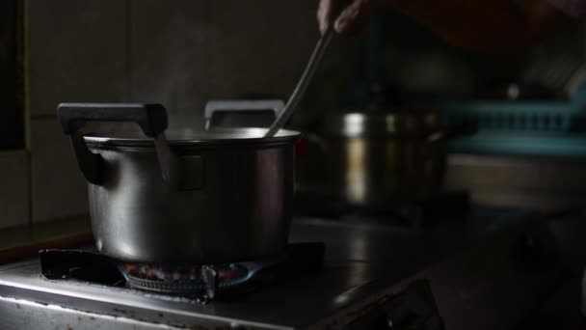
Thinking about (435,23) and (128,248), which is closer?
(128,248)

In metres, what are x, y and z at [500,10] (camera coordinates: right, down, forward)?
(0.37, -0.27, 1.33)

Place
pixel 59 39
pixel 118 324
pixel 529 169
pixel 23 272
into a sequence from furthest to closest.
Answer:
pixel 529 169 → pixel 59 39 → pixel 23 272 → pixel 118 324

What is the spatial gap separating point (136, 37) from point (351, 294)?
0.69 m

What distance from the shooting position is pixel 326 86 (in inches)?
77.4

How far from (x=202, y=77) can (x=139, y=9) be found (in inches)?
7.9

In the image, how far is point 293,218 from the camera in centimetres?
140

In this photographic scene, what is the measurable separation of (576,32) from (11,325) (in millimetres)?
1970

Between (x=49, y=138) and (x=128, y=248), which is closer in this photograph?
(x=128, y=248)

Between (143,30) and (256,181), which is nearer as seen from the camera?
(256,181)

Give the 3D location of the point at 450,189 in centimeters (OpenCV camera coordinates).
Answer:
(41, 6, 195)

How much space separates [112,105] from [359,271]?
384mm

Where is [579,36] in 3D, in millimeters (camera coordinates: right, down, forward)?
(873, -392, 2303)

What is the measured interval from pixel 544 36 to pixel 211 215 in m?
0.88

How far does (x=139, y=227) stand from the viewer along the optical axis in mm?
805

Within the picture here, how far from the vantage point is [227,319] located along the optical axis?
711 mm

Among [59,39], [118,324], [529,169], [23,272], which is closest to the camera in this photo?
[118,324]

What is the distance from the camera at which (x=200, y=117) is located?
145 centimetres

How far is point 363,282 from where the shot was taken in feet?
2.93

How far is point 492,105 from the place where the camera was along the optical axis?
200 centimetres

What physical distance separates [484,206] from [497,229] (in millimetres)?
302

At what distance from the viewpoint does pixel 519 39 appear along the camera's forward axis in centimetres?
139

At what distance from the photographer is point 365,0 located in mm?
1047
